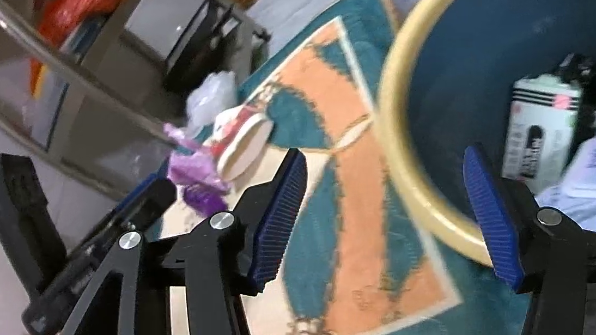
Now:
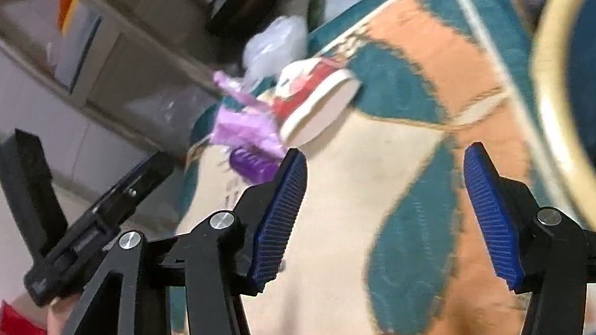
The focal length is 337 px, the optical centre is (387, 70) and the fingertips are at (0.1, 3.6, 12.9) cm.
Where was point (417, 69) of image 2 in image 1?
[312, 107]
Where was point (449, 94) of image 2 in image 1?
[333, 124]
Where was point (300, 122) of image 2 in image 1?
[229, 159]
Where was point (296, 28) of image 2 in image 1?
[223, 82]
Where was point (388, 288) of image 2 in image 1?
[298, 281]
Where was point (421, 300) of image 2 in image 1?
[320, 288]
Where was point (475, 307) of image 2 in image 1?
[355, 290]
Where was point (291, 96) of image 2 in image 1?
[223, 139]
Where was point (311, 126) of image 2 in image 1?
[241, 161]
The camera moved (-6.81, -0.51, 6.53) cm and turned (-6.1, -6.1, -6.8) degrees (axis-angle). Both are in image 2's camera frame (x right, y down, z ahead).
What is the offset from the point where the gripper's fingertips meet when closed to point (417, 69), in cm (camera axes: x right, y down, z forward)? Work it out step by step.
Same point in image 1: (312, 107)
Lens distortion: small
Without the rotation = (312, 107) rotated by (6.1, 6.1, 6.8) degrees = (347, 64)
Parallax in x = 347 − 417 = -70 px
Pixels from centre = 347 − 387 = -40 px
Depth = (focal length × move right − pixels from centre × move ahead) / parallax = (337 × (-6.81) − (-40) × 6.53) / (-70) = (-2294.97 − (-261.2)) / (-70) = -2033.77 / (-70) = 29.1 cm
Right of the camera = (x − centre x) × depth / focal length = (417 − 387) × 29.1 / 337 = 2.6 cm
Down from the camera = (y − centre y) × depth / focal length = (69 − 70) × 29.1 / 337 = -0.1 cm
Offset = (right, down, depth) − fingertips = (2.6, -0.1, 29.1) − (0.1, 3.6, 12.9) = (2.5, -3.7, 16.2) cm
Between the fingers? no
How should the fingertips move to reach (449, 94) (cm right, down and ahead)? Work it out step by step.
Same point in image 1: (333, 124)
Lens distortion: small
Without the rotation = (333, 124) rotated by (6.1, 6.1, 6.8) degrees = (366, 83)
Parallax in x = 366 − 449 = -83 px
Pixels from centre = 366 − 387 = -21 px
Depth = (focal length × move right − pixels from centre × move ahead) / parallax = (337 × (-6.81) − (-21) × 6.53) / (-83) = (-2294.97 − (-137.13)) / (-83) = -2157.84 / (-83) = 26.0 cm
Right of the camera = (x − centre x) × depth / focal length = (449 − 387) × 26.0 / 337 = 4.8 cm
Down from the camera = (y − centre y) × depth / focal length = (94 − 70) × 26.0 / 337 = 1.9 cm
Offset = (right, down, depth) − fingertips = (4.8, 1.9, 26.0) − (0.1, 3.6, 12.9) = (4.7, -1.7, 13.1) cm
Between the fingers? no
